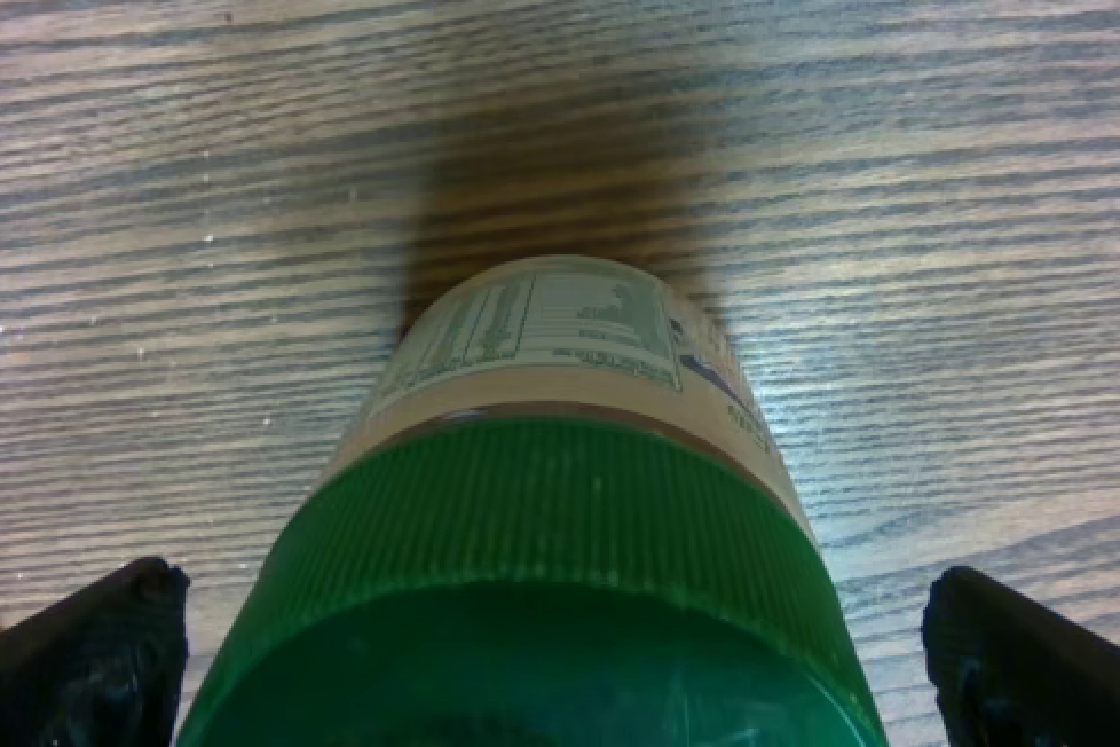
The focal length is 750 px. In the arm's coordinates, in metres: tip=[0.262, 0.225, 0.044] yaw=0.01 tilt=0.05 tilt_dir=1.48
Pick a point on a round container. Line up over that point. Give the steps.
Round container: at (546, 578)
Where the gripper would land: (572, 412)
Offset right in the picture ≈ -0.002 m
Offset up in the picture ≈ 0.029 m (measured in the arm's xy plane; from this camera angle, the point appears below the landing spot)
Picture right, in the arm's axes = (cos(yaw), sin(yaw)) = (cos(0.01), sin(0.01)) = (1.000, 0.010)
Picture up, in the arm's axes = (-sin(yaw), cos(yaw)) = (-0.010, 1.000)
Move = offset right · picture right + offset up · picture up = -0.002 · (1.000, 0.010) + 0.029 · (-0.010, 1.000) = (-0.002, 0.029) m
Target = tip + move = (0.262, 0.225) + (-0.002, 0.029) = (0.260, 0.254) m
Length of the move = √((-0.002)² + 0.029²) = 0.029 m
Lined up already (within 0.02 m)? 0.029 ≥ 0.02, so no
